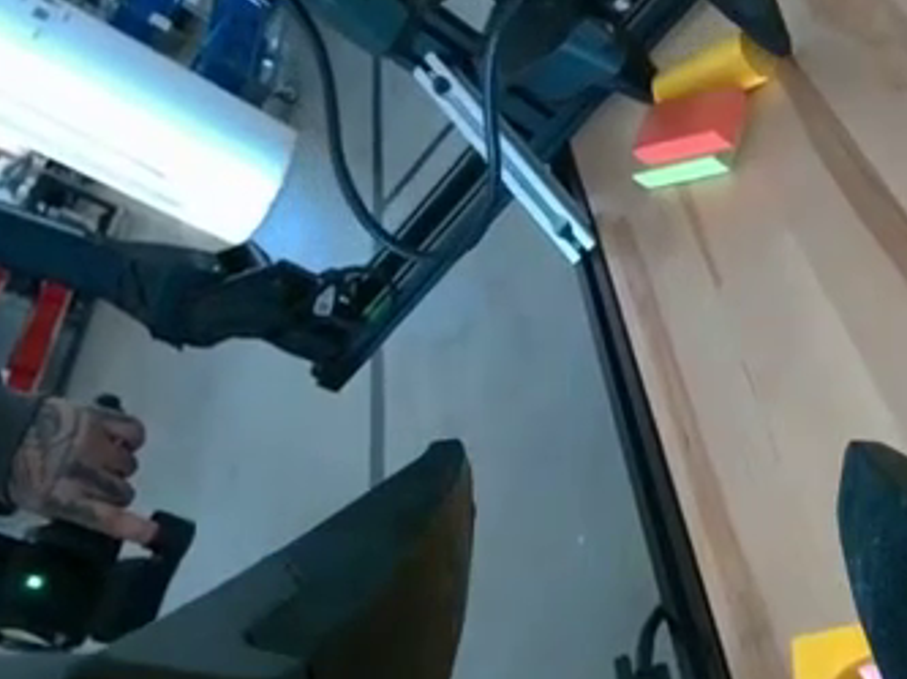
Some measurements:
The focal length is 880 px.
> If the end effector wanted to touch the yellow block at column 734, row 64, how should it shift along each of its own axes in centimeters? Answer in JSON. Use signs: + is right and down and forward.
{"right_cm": 6.5, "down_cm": -2.8, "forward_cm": 35.5}
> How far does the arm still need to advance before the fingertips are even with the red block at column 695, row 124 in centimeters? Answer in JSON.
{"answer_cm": 34.8}
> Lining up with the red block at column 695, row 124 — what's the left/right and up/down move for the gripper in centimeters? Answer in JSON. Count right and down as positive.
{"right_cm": 4.7, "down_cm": 0.0}
